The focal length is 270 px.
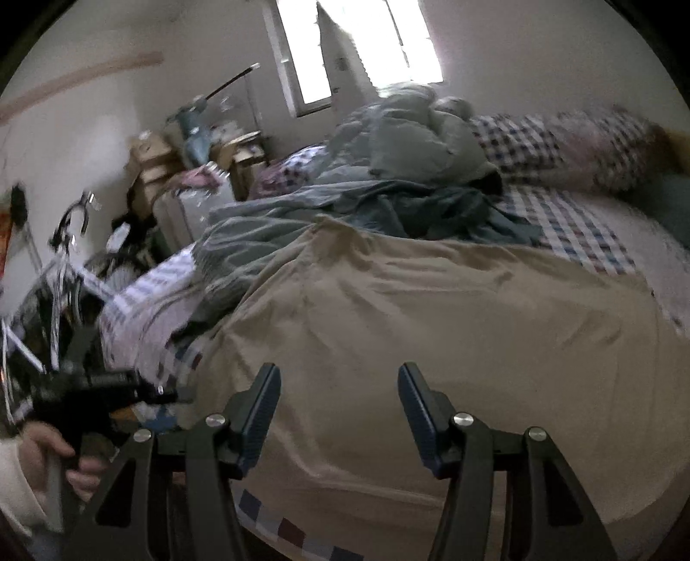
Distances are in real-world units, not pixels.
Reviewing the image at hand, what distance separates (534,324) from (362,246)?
0.806ft

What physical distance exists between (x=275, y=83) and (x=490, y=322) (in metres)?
1.907

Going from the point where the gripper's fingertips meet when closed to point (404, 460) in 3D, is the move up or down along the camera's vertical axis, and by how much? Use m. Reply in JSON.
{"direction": "down", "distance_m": 0.068}

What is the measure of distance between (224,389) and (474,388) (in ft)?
0.755

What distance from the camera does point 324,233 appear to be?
1.282 ft

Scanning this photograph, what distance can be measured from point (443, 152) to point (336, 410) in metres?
0.576

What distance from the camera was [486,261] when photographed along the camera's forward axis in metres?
0.285

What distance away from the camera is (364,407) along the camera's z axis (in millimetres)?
180

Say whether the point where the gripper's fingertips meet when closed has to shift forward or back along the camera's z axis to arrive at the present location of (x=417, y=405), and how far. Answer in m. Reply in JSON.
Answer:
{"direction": "back", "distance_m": 0.044}

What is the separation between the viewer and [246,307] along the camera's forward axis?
304mm

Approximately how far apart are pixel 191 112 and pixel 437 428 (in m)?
2.044

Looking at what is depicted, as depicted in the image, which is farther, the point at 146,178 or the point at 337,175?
the point at 146,178

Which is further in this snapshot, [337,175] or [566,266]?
[337,175]

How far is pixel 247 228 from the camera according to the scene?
459 millimetres

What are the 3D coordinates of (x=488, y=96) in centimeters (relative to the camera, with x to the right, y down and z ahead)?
(73.1, -100.3, 86.6)

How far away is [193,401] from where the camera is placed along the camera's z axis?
266 millimetres

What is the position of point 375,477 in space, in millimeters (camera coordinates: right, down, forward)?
(23, 115, 143)

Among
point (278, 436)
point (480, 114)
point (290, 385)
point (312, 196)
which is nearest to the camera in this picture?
point (278, 436)

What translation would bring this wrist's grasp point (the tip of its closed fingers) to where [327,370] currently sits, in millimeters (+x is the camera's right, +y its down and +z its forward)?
(-12, 23, 87)

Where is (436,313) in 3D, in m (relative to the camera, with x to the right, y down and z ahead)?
(0.087, 0.013, 0.231)

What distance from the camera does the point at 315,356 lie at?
0.233 m

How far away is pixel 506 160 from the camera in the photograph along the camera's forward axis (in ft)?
2.120

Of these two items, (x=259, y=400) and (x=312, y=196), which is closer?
(x=259, y=400)

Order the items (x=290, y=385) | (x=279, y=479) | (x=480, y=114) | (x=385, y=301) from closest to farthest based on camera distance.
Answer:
(x=279, y=479) < (x=290, y=385) < (x=385, y=301) < (x=480, y=114)

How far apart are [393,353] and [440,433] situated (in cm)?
14.1

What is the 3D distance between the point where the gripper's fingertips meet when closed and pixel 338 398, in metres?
0.074

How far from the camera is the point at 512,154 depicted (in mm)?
625
